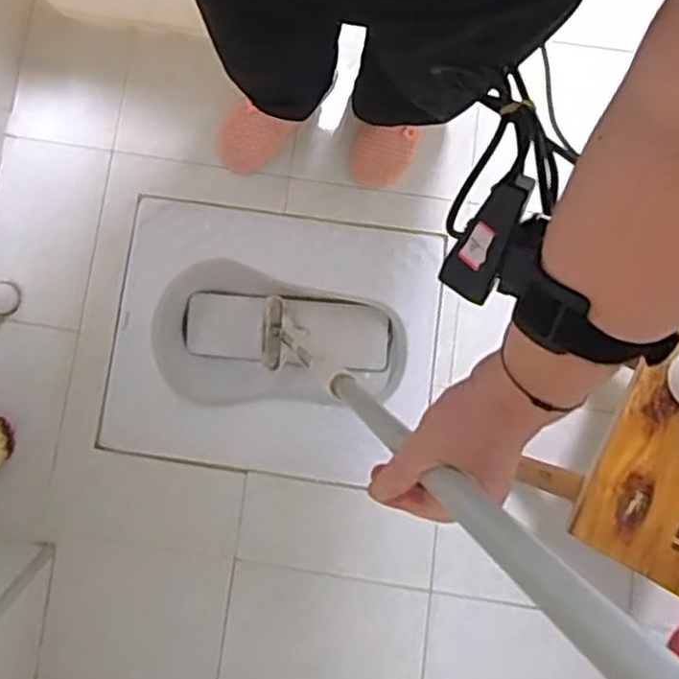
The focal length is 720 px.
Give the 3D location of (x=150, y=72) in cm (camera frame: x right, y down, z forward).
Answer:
(-33.5, -46.9, 117.7)

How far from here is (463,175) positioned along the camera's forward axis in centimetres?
120.3

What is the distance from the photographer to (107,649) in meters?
1.191

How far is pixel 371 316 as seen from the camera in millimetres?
1321

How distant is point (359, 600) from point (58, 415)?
1.795ft

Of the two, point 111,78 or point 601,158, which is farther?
point 111,78

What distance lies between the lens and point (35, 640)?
1174mm

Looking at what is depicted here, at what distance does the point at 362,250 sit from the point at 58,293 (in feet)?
1.711

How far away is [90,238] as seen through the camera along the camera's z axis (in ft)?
3.851

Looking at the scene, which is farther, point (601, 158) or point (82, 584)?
point (82, 584)

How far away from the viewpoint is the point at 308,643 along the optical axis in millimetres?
1213

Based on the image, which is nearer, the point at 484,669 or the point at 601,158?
the point at 601,158

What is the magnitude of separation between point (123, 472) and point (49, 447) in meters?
0.123

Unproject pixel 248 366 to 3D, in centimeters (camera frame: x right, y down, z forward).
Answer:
(-16.1, 4.1, 127.8)

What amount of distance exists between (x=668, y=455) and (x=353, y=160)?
0.618m

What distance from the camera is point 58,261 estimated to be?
1.171m

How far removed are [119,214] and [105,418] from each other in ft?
1.095

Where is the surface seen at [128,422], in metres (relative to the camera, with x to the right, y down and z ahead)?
(-0.345, 0.128, 1.184)

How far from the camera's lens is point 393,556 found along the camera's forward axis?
1.231 metres

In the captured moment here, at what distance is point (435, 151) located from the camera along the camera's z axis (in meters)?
1.207

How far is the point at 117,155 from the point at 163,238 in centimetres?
16.7
